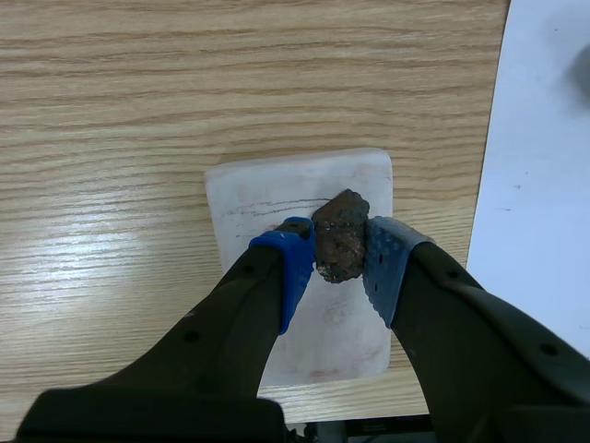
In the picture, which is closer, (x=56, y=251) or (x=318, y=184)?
(x=318, y=184)

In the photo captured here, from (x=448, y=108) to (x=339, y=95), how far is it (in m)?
0.037

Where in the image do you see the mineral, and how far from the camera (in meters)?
(341, 238), 0.138 meters

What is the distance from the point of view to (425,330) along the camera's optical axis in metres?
0.107

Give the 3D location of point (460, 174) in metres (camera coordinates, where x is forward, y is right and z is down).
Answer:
(0.132, 0.059, -0.019)

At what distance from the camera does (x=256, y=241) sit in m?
0.119

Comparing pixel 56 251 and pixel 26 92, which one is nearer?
pixel 26 92

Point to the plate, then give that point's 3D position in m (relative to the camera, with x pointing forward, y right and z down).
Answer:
[277,189], at (0.122, -0.007, -0.013)

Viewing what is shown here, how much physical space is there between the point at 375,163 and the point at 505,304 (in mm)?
57

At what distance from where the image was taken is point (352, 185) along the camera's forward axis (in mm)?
122

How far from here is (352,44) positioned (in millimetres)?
113

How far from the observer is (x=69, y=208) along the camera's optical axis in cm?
13.6

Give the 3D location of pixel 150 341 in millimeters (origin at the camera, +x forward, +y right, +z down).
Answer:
(166, -68, 52)

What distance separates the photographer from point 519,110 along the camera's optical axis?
12.2 centimetres

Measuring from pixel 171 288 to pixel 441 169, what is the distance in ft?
0.386

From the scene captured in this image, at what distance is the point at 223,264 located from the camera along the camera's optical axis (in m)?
0.133

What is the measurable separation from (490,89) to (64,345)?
0.674ft

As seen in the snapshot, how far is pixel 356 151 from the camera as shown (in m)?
0.122
